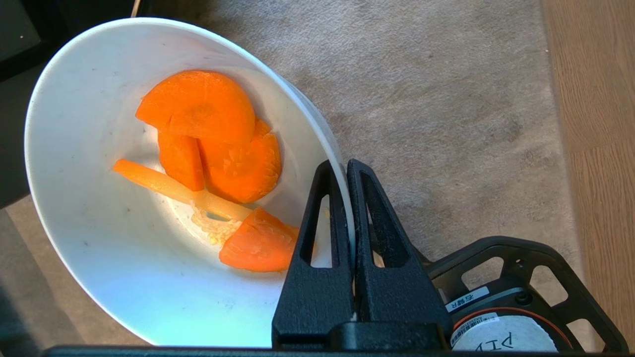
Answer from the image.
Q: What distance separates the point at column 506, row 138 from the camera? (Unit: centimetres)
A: 71.0
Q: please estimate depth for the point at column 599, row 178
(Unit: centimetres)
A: 71.3
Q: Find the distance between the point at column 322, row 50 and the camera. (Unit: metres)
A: 0.707
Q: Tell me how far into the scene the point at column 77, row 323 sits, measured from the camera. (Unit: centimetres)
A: 104.4
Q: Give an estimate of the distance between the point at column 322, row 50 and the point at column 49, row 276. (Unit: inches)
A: 42.7
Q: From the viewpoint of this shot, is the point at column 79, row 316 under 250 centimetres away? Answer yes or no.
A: yes
